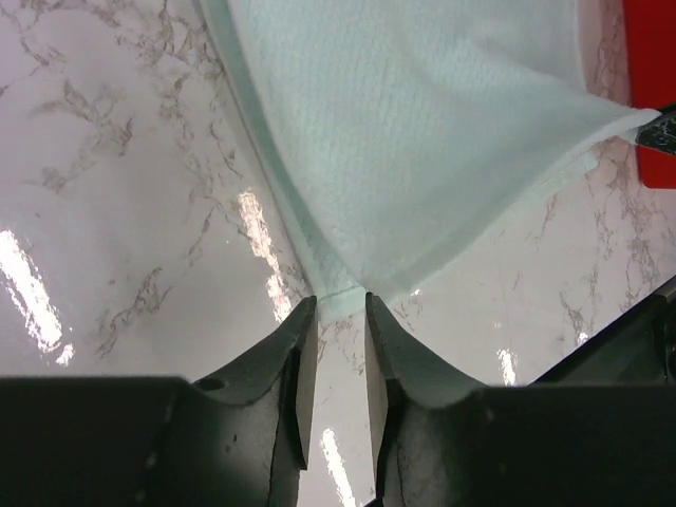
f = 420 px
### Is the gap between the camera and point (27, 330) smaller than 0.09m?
No

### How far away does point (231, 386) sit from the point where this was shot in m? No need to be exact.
0.07m

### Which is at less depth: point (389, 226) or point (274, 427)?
Point (274, 427)

